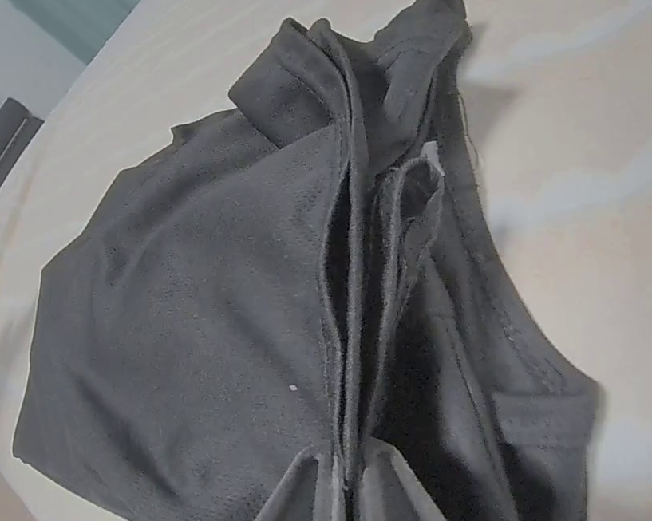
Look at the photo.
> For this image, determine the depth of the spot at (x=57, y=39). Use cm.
204.9 centimetres
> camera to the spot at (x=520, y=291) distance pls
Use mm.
113 millimetres
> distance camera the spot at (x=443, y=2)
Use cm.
15.0 centimetres
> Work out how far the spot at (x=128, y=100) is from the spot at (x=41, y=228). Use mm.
186 millimetres
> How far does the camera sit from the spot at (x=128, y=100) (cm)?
46.2 centimetres
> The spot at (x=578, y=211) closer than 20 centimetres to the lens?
yes
